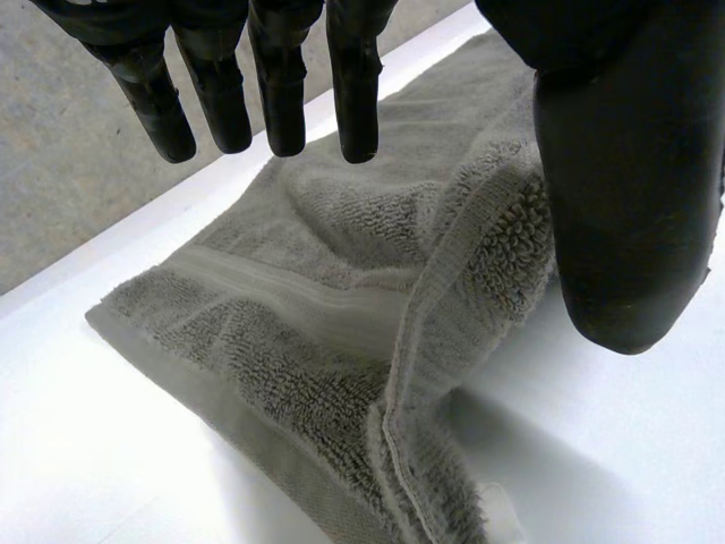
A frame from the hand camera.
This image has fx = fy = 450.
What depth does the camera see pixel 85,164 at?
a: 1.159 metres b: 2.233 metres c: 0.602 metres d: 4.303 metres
c
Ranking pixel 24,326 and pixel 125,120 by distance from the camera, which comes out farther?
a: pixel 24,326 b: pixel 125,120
b
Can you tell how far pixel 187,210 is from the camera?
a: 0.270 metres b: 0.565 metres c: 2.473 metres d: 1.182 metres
b
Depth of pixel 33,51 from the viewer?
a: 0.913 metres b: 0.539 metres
b
